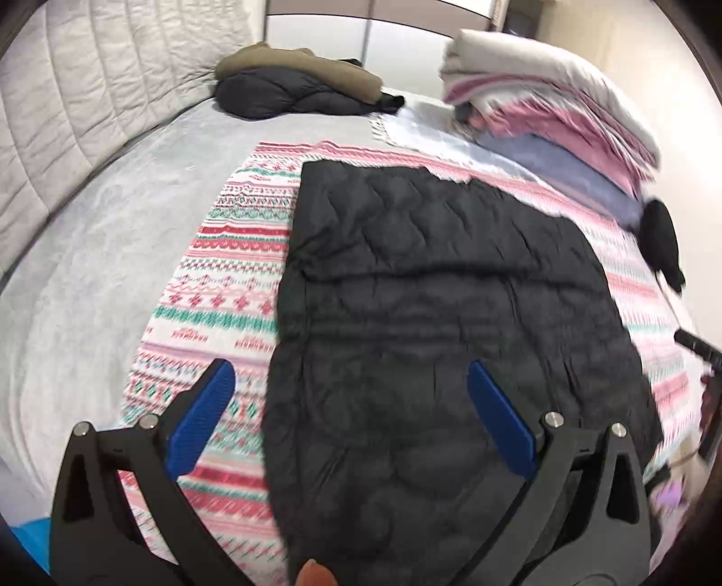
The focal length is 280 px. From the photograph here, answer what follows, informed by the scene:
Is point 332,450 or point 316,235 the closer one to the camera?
point 332,450

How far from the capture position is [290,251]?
0.298 meters

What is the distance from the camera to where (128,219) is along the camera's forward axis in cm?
32.8

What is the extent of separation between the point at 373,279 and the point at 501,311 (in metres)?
0.157

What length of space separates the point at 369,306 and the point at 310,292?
2.37 inches

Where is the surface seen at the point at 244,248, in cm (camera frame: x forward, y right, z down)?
(32.4, -13.4, -5.2)

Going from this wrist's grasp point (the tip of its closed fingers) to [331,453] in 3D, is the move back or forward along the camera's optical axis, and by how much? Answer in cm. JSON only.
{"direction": "forward", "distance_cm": 5.8}

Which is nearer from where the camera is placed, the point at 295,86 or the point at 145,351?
the point at 145,351

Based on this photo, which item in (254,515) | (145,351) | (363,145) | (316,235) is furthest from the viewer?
(363,145)

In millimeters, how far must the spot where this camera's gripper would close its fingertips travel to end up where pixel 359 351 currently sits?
118

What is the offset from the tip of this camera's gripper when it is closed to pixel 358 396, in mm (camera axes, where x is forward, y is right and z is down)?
(87, 5, 52)

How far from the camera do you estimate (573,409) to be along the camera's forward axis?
218 millimetres

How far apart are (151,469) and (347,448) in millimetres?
171

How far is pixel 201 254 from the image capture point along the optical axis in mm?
309

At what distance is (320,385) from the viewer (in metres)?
0.223

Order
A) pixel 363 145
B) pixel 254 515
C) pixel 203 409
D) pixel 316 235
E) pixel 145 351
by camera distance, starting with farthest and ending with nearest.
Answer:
pixel 363 145 > pixel 316 235 > pixel 145 351 > pixel 254 515 > pixel 203 409

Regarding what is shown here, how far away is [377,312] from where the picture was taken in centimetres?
26.8

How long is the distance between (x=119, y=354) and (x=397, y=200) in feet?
1.296

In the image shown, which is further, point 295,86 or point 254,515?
point 295,86

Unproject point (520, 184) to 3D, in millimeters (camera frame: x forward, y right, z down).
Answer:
(634, 467, -296)

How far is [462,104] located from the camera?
68.1cm

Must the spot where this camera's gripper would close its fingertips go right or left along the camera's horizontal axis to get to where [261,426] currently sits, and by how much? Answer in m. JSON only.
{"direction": "left", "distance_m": 0.075}

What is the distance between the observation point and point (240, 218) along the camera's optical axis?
357 mm

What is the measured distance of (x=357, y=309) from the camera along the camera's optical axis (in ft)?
0.872

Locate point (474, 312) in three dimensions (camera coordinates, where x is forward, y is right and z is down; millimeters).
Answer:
(284, 132, 24)

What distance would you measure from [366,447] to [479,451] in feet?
0.316

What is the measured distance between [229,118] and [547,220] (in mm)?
819
